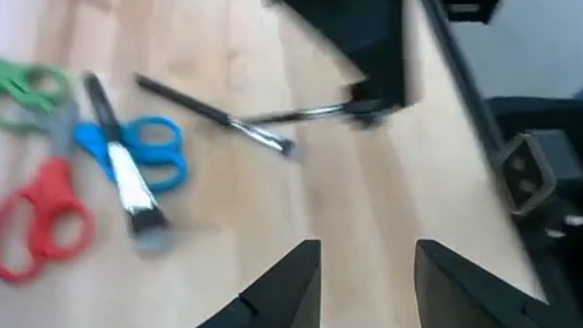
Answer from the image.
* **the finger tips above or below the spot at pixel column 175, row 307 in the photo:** above
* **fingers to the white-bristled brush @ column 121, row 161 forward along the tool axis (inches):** 7
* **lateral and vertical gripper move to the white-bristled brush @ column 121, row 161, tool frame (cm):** left 14 and down 3
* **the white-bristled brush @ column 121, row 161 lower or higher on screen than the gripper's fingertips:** higher
